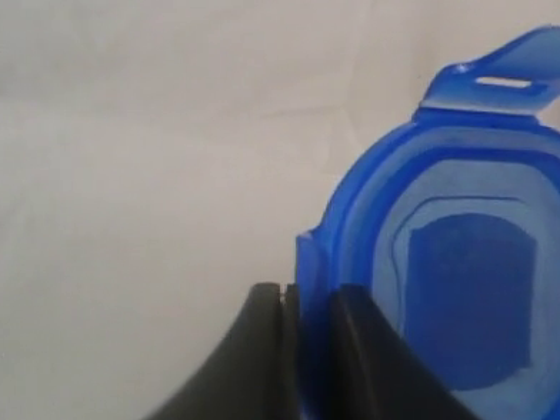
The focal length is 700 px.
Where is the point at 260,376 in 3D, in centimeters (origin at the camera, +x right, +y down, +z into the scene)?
(-0.2, 2.0, 8.5)

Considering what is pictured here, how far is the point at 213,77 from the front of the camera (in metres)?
0.45

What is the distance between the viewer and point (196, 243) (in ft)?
1.41

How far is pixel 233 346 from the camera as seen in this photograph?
3.68 inches

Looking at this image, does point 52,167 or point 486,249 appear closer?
point 486,249

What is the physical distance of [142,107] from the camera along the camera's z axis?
1.437ft

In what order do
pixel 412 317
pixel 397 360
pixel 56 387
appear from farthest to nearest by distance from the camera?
pixel 56 387
pixel 412 317
pixel 397 360

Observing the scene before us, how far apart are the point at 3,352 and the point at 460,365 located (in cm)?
31.7

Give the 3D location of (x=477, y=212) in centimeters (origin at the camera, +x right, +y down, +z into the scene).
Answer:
(4.4, 0.0, 15.5)

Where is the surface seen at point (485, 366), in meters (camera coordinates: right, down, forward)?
(0.046, 0.035, 0.158)

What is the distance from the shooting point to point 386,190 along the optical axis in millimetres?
145

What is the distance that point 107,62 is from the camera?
0.44 metres

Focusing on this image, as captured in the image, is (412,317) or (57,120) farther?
(57,120)

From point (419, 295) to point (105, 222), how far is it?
0.992 ft

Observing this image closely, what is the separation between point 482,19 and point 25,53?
0.30m

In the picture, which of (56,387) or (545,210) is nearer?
(545,210)

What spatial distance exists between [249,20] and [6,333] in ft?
0.78

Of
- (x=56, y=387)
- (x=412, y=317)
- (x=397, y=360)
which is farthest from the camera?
(x=56, y=387)

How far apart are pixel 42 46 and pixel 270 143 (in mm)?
149

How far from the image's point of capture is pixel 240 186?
0.44 meters

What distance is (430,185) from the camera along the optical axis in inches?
5.91

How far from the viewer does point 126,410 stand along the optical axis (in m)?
0.41

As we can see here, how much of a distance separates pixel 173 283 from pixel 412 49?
223 millimetres
